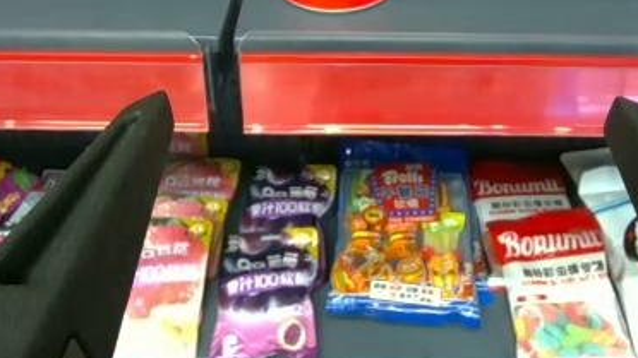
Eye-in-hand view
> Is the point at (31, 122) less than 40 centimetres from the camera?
Yes
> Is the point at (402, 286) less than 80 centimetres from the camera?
Yes
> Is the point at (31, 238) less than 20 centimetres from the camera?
Yes
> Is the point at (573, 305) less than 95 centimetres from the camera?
Yes
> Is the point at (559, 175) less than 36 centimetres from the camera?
No
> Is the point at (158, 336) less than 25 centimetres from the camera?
No
